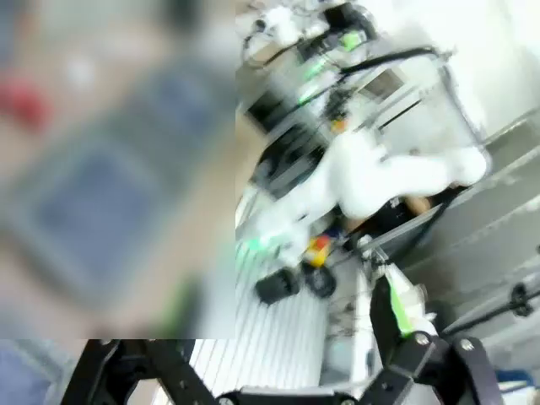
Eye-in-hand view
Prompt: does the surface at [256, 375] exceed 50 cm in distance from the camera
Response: Yes

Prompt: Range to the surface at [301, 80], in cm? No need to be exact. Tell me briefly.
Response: Seen from the camera, the surface at [301, 80] lies at a depth of 202 cm.

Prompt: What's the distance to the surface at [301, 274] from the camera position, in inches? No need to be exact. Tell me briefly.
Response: The distance from the camera to the surface at [301, 274] is 40 in.

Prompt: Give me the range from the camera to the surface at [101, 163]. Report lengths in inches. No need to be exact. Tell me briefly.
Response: The camera is separated from the surface at [101, 163] by 20 in.

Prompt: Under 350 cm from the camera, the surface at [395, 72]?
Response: Yes

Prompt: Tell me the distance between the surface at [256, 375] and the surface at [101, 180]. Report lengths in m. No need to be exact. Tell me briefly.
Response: The distance separating the surface at [256, 375] and the surface at [101, 180] is roughly 0.58 m.

